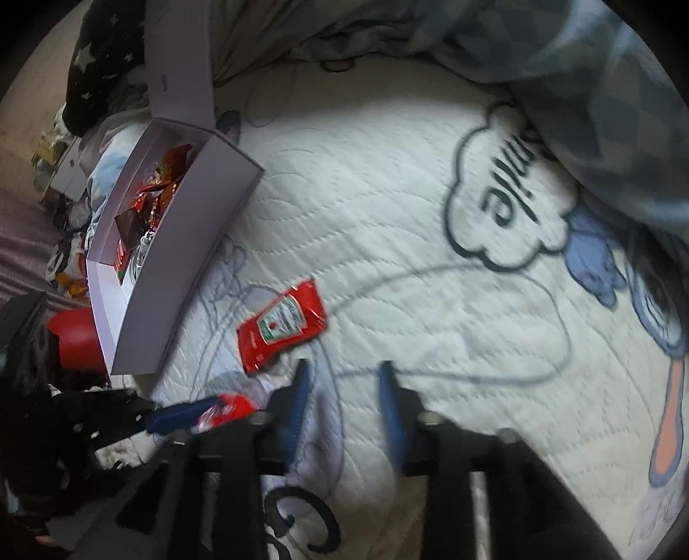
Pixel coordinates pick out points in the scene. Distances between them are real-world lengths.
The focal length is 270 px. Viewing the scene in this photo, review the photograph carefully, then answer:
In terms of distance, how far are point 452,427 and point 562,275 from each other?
0.329ft

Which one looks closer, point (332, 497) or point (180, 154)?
point (332, 497)

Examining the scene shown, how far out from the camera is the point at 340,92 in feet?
0.677

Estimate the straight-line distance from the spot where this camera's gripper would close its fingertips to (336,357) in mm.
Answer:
23

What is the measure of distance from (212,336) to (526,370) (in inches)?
8.39

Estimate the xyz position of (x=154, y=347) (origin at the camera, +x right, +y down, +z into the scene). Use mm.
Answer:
(-172, 49, 195)

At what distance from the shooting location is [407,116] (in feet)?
0.566

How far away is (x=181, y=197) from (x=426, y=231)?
168 mm

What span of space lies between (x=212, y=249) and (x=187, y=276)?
0.031 m

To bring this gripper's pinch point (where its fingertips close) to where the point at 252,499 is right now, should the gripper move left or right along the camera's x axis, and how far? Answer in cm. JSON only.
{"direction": "left", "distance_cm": 2.5}

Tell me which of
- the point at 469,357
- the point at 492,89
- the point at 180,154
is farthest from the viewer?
the point at 180,154

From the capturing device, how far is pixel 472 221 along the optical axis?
137mm

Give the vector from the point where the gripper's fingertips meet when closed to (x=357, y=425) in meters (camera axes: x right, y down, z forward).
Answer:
(0.007, 0.037, 0.006)

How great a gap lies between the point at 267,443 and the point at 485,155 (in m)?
0.197

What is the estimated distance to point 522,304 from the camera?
0.114 meters

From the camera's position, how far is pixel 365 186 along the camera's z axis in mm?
173

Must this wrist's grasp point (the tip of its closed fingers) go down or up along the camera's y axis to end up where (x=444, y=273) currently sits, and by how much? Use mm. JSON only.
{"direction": "up", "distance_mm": 48}

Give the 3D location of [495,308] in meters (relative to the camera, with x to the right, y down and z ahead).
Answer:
(0.078, 0.008, 0.120)

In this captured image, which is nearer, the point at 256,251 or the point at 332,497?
the point at 332,497

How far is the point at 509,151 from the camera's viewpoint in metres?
0.134

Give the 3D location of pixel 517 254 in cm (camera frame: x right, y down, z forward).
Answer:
(9.5, -2.1, 12.1)

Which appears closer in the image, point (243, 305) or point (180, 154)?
point (243, 305)

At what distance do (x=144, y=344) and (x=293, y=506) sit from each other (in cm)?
17.8

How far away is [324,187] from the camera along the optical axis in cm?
18.7

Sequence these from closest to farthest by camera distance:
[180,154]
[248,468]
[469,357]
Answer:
[248,468] < [469,357] < [180,154]

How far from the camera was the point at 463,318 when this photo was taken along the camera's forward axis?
0.127 m

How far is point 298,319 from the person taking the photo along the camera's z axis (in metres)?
0.159
